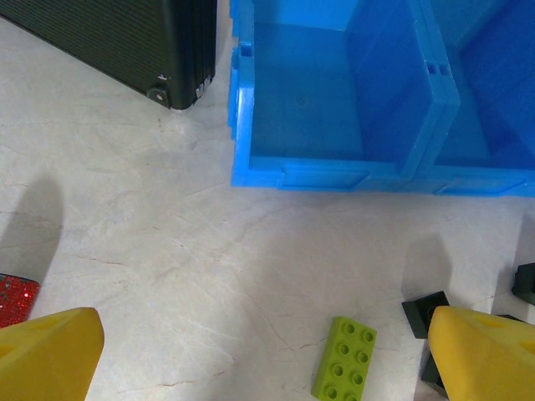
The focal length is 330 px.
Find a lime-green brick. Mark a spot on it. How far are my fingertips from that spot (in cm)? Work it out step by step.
Where the fingertips would meet: at (265, 325), depth ≈ 9.3 cm
Lime-green brick: at (344, 359), depth ≈ 25.1 cm
Forward = object depth − fingertip depth = 25.1 − 9.3 = 15.8 cm
Right of the fingertips ≈ 6.2 cm
Down from the fingertips ≈ 8.7 cm
Distance = √(forward² + right² + down²) = √(15.8² + 6.2² + 8.7²) = 19.1 cm
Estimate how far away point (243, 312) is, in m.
0.271
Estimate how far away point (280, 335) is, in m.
0.269
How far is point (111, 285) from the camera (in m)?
0.263
